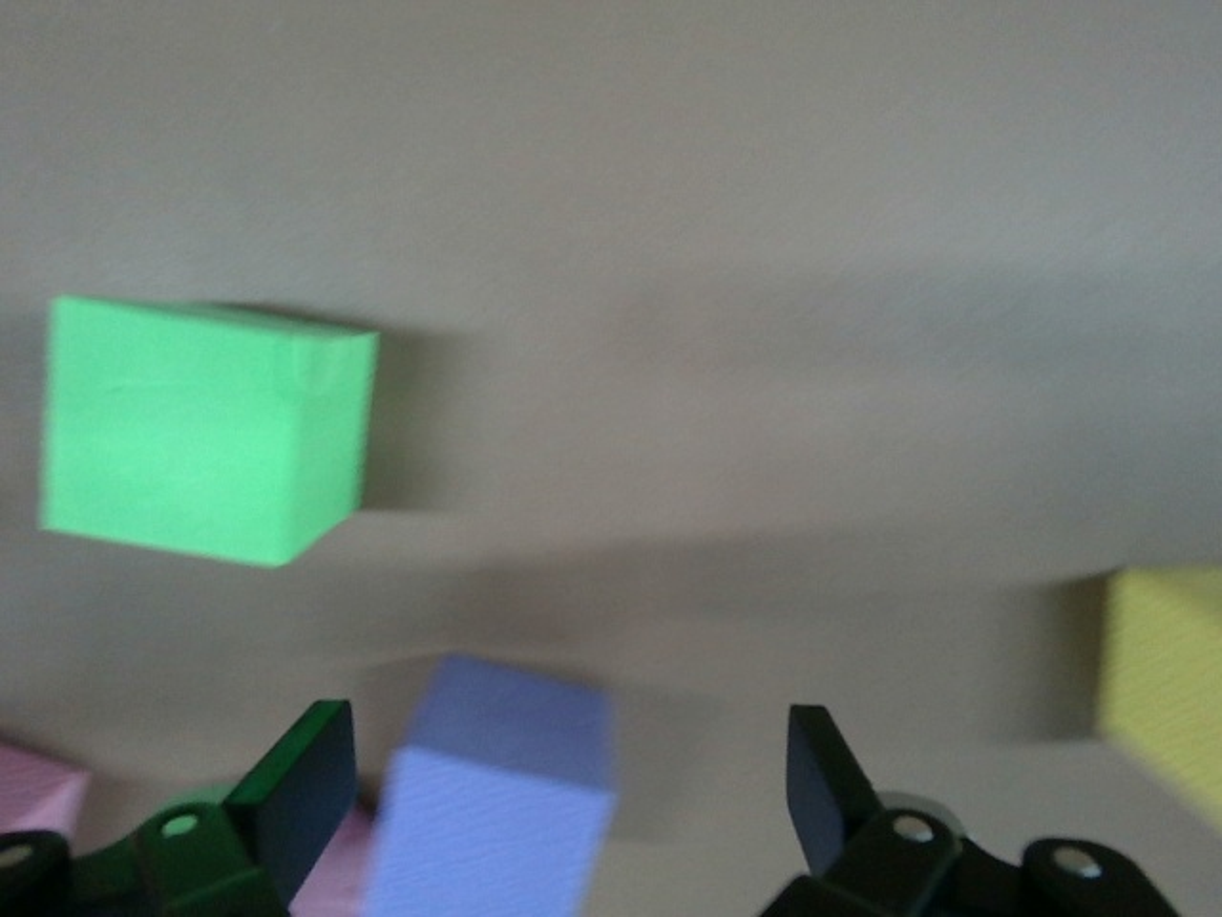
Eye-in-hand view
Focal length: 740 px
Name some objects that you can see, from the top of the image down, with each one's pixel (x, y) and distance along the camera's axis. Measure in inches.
- green cube: [226, 432]; 7.2 in
- yellow cube: [1161, 677]; 9.5 in
- blue cube: [499, 797]; 8.0 in

